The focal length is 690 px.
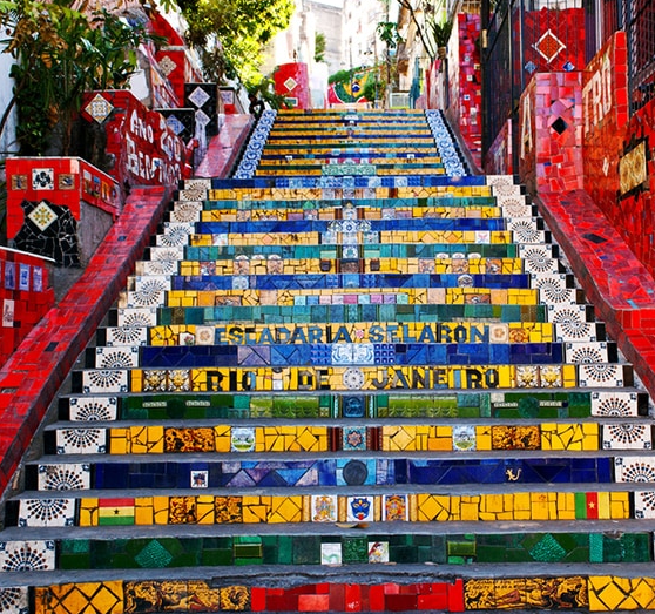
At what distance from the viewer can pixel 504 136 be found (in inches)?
286

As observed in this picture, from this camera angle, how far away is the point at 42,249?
15.1 ft

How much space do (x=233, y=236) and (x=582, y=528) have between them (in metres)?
3.42

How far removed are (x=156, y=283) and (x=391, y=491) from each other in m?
2.38

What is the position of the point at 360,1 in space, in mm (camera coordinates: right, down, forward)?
(2452, -22358, 50561)

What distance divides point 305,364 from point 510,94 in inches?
187

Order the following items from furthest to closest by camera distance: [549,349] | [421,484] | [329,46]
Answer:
[329,46], [549,349], [421,484]

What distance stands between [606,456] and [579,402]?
383 millimetres

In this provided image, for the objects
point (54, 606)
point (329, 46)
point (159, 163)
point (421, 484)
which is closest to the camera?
point (54, 606)

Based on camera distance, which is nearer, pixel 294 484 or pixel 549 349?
pixel 294 484

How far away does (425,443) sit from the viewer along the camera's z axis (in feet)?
11.5

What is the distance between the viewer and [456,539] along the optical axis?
2986mm

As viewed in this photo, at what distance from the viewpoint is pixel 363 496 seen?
3185 mm

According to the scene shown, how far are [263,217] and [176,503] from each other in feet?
9.88

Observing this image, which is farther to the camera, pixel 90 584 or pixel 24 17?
pixel 24 17

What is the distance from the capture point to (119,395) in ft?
12.5

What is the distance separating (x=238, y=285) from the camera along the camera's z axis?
4.82 m

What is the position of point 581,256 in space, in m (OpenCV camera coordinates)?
(1.73, -0.34, 4.68)

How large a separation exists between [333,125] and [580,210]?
252 inches

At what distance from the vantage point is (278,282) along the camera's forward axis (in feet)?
15.8

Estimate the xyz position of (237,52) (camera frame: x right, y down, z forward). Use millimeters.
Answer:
(-1998, -5670, 15398)

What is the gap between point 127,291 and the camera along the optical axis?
4680mm

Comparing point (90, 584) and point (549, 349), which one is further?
point (549, 349)
